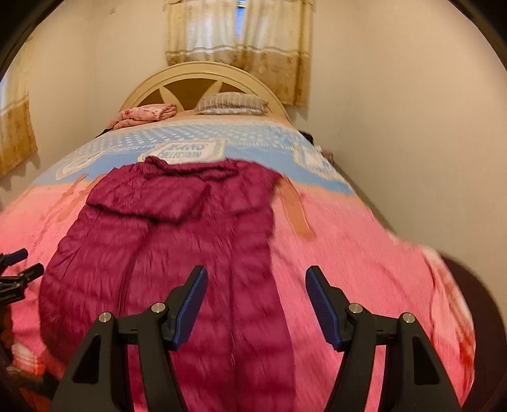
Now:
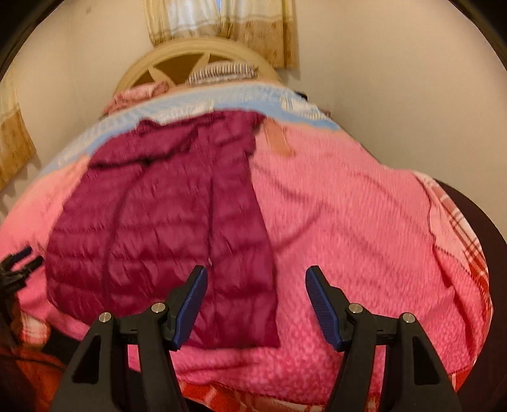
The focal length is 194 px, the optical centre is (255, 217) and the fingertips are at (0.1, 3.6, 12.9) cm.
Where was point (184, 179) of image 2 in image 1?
[199, 258]
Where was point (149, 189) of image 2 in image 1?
[159, 263]
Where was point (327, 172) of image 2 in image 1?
[346, 261]
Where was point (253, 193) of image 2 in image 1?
[276, 292]
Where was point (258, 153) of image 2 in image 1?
[277, 233]
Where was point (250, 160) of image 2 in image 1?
[270, 245]
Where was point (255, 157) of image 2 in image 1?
[275, 241]
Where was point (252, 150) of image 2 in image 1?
[272, 228]
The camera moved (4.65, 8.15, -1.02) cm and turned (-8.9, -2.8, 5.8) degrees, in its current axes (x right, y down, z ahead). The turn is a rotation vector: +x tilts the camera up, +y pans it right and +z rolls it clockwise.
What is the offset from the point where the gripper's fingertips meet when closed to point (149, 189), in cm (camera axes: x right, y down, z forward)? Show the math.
Same point in image 1: (159, 263)
Lens distortion: too large to triangulate
Depth by eye ≈ 26.1 cm
Right of the camera ≈ -16.1 cm
Down from the camera ≈ -4.4 cm
From the fingertips = (right, down, depth) - fingertips = (-16.1, -4.4, 26.1) - (0.1, 3.6, 12.9) = (-16.2, -8.0, 13.2) cm
If I closed now, would that point be between the fingertips? no
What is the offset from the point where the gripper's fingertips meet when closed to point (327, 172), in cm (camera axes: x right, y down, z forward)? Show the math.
Same point in image 1: (346, 261)
Lens distortion: too large to triangulate
Depth by eye ≈ 29.1 cm
Right of the camera ≈ 11.6 cm
Down from the camera ≈ -7.3 cm
From the fingertips = (right, down, depth) - fingertips = (11.6, -7.3, 29.1) - (0.1, 3.6, 12.9) = (11.5, -10.9, 16.2) cm
If I closed now, would that point be between the fingertips? no
